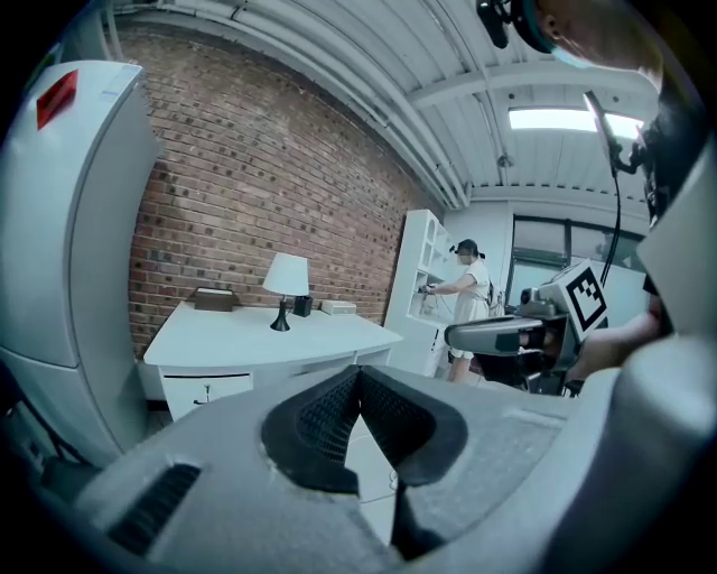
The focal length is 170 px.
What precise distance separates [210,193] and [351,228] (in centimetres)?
105.1

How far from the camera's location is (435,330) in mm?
1466

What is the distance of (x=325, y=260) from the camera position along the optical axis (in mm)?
1305

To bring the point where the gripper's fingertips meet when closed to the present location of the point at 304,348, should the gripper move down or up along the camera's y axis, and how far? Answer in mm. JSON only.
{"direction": "down", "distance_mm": 225}

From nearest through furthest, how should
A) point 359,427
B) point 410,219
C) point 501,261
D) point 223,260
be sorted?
point 223,260 → point 359,427 → point 410,219 → point 501,261

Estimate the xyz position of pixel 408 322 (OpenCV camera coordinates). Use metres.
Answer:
(0.518, 0.416, 1.672)

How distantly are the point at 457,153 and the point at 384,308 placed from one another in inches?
90.73

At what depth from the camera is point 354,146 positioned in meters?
1.273

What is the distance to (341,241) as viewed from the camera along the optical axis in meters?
1.374

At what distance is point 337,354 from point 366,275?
102.2 centimetres

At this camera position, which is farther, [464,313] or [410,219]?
[410,219]

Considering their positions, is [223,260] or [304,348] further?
[223,260]

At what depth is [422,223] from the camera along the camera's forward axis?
1699 mm

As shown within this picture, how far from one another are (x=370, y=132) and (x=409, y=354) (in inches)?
89.69

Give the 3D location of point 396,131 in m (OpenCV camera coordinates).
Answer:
(0.385, -1.517, 1.354)

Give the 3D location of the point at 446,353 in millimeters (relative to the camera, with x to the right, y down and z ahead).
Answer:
(1073, 873, 1826)

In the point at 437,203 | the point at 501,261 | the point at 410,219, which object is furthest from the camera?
the point at 437,203

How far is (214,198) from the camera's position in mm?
719

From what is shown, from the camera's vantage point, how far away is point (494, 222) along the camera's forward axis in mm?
2210

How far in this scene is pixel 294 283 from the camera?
28.16 inches

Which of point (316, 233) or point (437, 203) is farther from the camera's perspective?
point (437, 203)

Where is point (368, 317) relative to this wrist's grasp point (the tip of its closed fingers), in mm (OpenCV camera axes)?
(100, 329, 1661)

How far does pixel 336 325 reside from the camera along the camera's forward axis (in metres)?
1.038

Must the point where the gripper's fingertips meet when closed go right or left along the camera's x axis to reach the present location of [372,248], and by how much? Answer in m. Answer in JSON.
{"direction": "right", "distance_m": 0.136}

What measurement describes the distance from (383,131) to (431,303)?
2213mm

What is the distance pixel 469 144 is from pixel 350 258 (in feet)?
6.915

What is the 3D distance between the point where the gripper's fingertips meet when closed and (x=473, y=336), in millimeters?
116
